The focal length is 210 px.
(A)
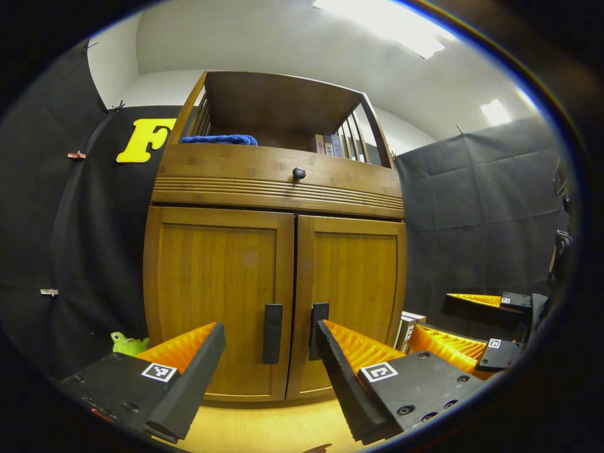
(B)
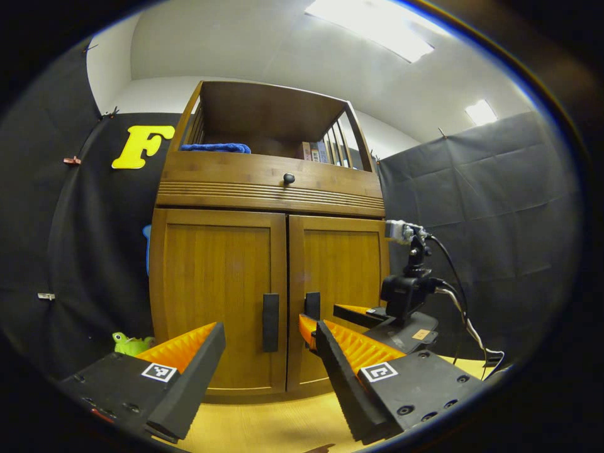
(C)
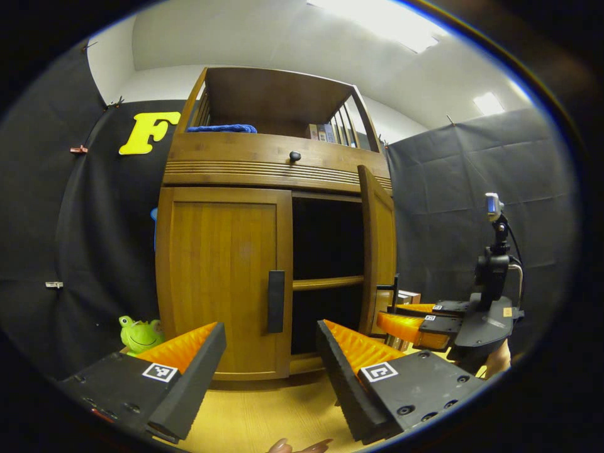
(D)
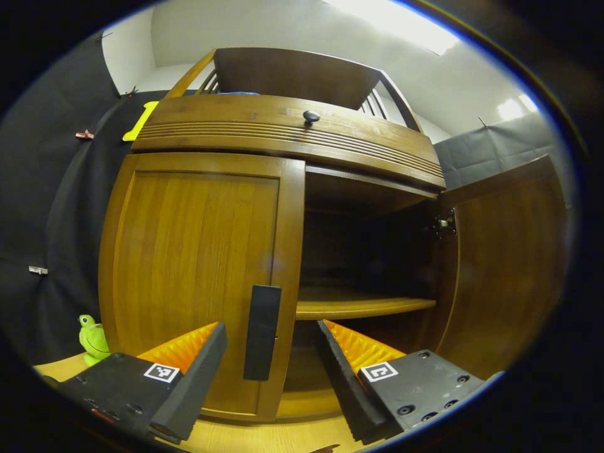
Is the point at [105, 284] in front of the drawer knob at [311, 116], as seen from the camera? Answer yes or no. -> yes
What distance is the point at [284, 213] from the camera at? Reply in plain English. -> Maybe 0.243 meters.
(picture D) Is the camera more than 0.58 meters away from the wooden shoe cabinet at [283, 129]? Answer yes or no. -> no
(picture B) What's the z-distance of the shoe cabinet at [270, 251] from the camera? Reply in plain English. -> It's 0.399 meters away.
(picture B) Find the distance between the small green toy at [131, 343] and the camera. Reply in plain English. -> It's roughly 0.305 meters from the lens.
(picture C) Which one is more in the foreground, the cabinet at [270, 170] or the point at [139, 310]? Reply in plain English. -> The cabinet at [270, 170] sits closer.
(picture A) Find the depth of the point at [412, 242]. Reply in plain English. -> The camera is 1.130 meters from the point at [412, 242].
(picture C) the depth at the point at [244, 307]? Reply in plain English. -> Approximately 0.363 meters.
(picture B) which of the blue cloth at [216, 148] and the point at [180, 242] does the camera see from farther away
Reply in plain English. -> Probably the blue cloth at [216, 148].
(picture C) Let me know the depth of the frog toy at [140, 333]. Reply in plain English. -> Close to 0.338 meters.
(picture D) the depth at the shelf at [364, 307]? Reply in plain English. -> About 0.269 meters from the camera.
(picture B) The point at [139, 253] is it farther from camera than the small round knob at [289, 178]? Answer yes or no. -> yes
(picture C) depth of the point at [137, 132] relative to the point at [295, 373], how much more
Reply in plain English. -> It's 0.232 meters deeper.
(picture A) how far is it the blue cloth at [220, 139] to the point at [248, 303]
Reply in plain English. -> They're about 0.410 meters apart.
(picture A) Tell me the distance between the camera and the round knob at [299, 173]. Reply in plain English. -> Looks like 0.387 meters.
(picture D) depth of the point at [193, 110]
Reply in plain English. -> Its depth is about 0.251 meters.
